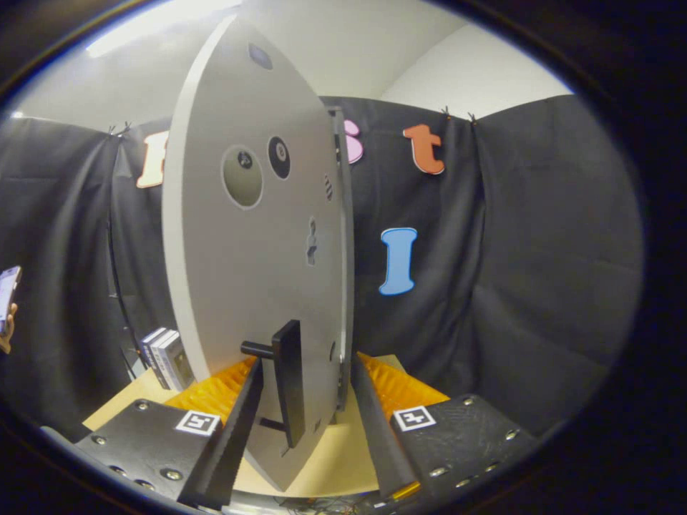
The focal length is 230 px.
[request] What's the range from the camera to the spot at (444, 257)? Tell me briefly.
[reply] About 93.9 cm from the camera.
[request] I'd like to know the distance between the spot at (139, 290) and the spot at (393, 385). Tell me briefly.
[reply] They're about 92.3 cm apart.
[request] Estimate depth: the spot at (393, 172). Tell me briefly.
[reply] Somewhere near 85.8 cm.
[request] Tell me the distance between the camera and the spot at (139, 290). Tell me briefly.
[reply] The depth is 61.4 cm.
